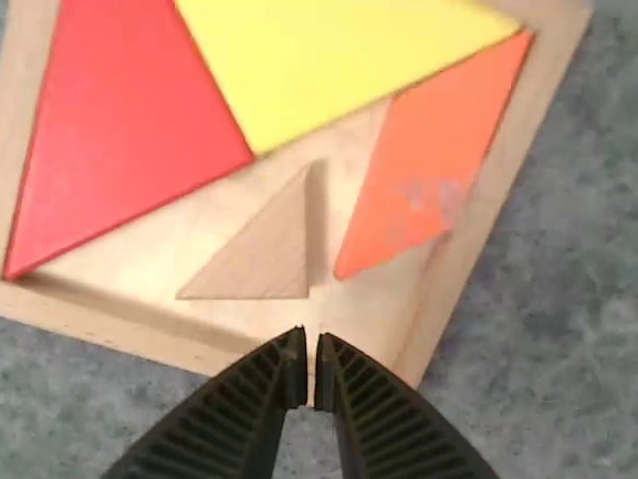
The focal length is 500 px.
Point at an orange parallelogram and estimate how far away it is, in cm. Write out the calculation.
Position in the image: (428, 155)
Edges: (380, 134), (478, 173)
Apparent size = √((478 − 380)² + (173 − 134)²) = 105 px
Real size ≈ 2.7 cm
Depth = focal length × real size ÷ apparent size = 500 × 2.7 ÷ 105 = 12.9 cm
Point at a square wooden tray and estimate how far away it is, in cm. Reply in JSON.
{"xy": [46, 300], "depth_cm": 12.8}
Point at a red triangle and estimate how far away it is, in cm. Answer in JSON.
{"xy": [125, 123], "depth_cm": 11.6}
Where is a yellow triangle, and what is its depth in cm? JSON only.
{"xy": [324, 56], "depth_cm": 11.5}
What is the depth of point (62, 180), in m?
0.119
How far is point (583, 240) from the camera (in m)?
0.141
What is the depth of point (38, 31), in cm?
11.0
